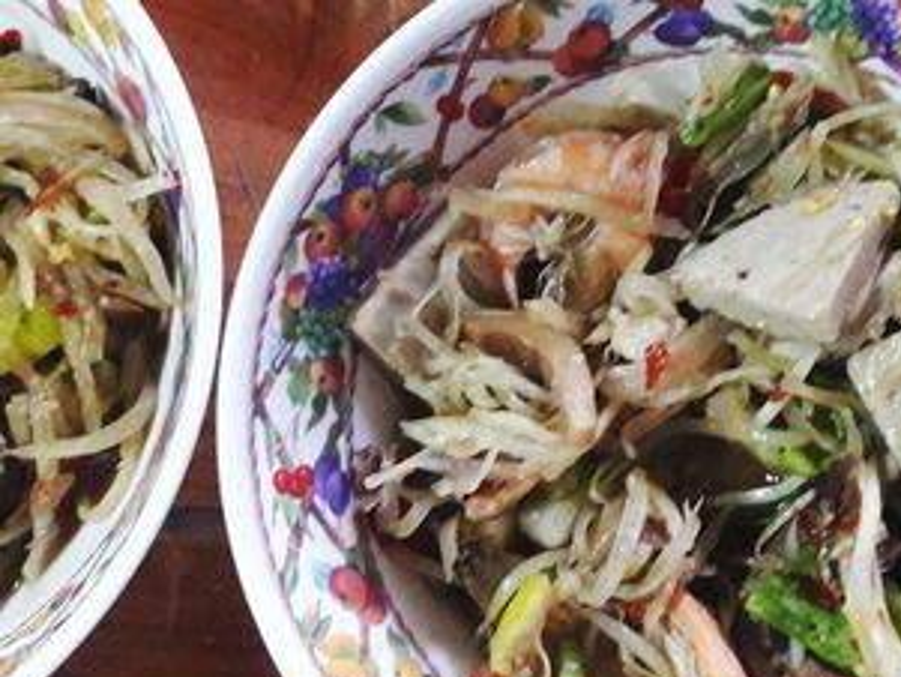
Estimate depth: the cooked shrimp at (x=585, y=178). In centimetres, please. 52.4 cm
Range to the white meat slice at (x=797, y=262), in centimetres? 50.8 cm
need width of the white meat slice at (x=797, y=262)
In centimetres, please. 2.5 cm
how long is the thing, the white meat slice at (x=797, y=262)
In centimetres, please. 3.8 cm
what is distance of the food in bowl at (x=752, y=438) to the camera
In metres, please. 0.520 m
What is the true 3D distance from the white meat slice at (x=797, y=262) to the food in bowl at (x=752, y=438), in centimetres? 3.3 cm
